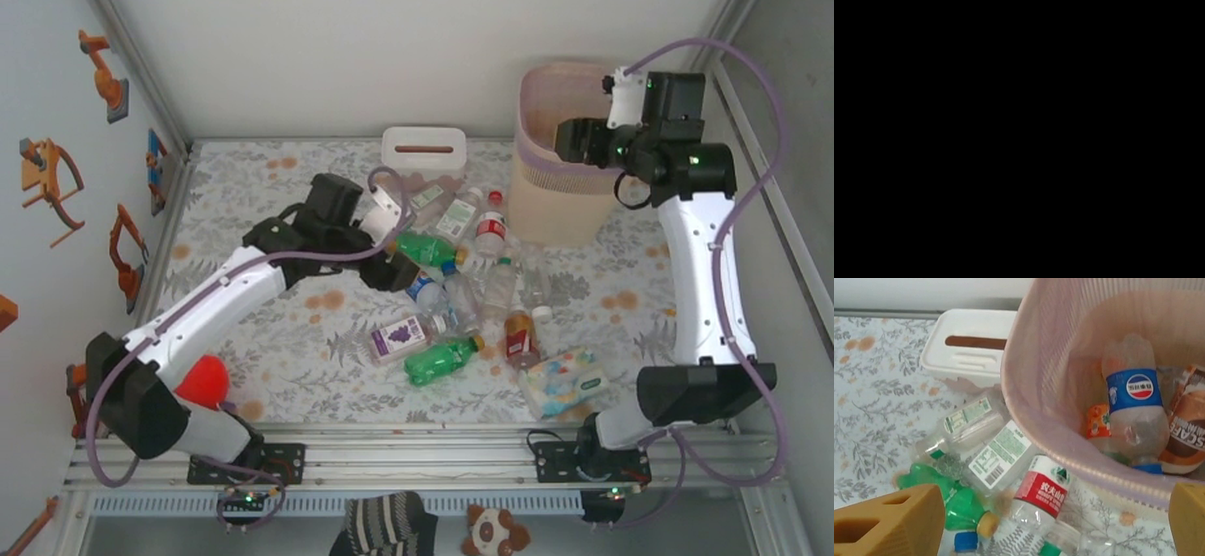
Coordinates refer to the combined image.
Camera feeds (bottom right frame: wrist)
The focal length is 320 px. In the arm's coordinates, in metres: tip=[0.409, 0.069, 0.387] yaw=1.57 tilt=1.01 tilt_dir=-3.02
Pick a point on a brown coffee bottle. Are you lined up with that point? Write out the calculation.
Brown coffee bottle: at (1199, 420)
Spot straight below the gripper: (1112, 554)
Offset right in the image ≈ 0.100 m
Offset up in the image ≈ 0.103 m
Image right, in the arm's axes = (cos(yaw), sin(yaw)) = (cos(1.57), sin(1.57)) = (0.001, 1.000)
Image up, in the arm's axes = (-sin(yaw), cos(yaw)) = (-1.000, 0.001)
Move = offset right * image right + offset up * image up = 0.100 * (0.001, 1.000) + 0.103 * (-1.000, 0.001) = (-0.103, 0.100) m
Target = tip + move = (0.409, 0.069) + (-0.103, 0.100) = (0.306, 0.169) m
Length of the move = sqrt((-0.103)^2 + 0.100^2) = 0.144 m
Lined up (within 0.02 m)? 0.144 >= 0.02, so no
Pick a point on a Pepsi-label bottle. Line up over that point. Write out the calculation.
Pepsi-label bottle: at (1133, 396)
Spot straight below the gripper: (1112, 554)
Offset right in the image ≈ 0.042 m
Offset up in the image ≈ 0.130 m
Image right, in the arm's axes = (cos(yaw), sin(yaw)) = (cos(1.57), sin(1.57)) = (0.001, 1.000)
Image up, in the arm's axes = (-sin(yaw), cos(yaw)) = (-1.000, 0.001)
Move = offset right * image right + offset up * image up = 0.042 * (0.001, 1.000) + 0.130 * (-1.000, 0.001) = (-0.130, 0.042) m
Target = tip + move = (0.409, 0.069) + (-0.130, 0.042) = (0.279, 0.111) m
Length of the move = sqrt((-0.130)^2 + 0.042^2) = 0.137 m
Lined up before the move (within 0.02 m)? 0.137 >= 0.02, so no
